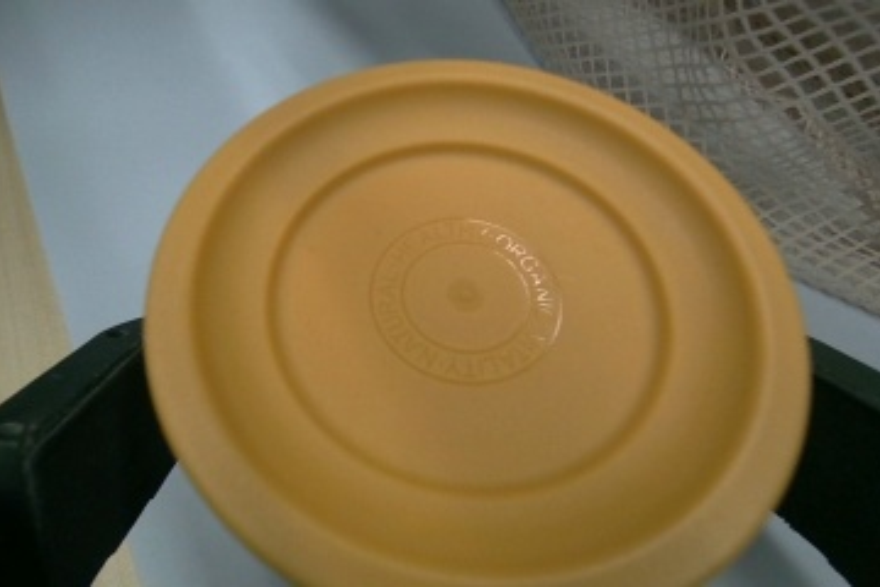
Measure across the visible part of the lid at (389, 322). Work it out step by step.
Physical span ≈ 7.3 cm
Edge pixels: (147, 322), (800, 322)
Apparent span = 800 − 147 = 653 px
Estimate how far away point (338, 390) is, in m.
0.063
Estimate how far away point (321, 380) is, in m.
0.064
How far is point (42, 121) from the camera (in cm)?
19.6
